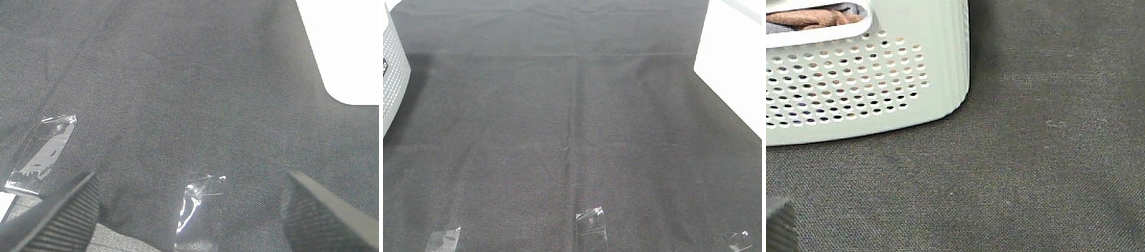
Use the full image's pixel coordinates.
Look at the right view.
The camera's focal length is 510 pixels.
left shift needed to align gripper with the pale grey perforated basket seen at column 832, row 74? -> yes
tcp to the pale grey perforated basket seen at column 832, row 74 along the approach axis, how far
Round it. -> Around 0.26 metres forward.
